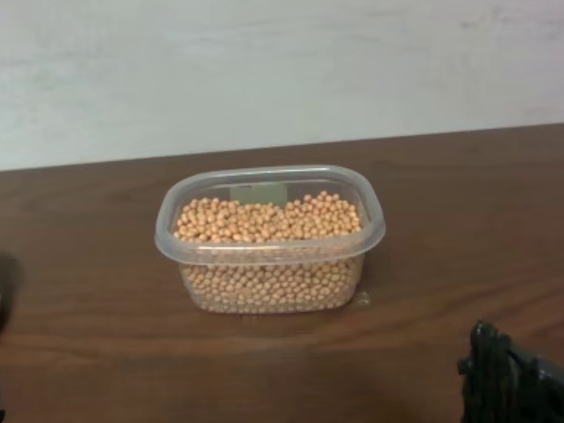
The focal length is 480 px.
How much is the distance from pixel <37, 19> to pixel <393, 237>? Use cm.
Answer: 45.6 centimetres
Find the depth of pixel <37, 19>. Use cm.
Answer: 51.4 centimetres
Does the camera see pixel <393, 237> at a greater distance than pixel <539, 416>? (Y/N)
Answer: Y
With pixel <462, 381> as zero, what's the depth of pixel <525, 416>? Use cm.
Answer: -22.4 centimetres
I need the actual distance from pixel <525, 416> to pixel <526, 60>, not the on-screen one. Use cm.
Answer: 62.4 centimetres
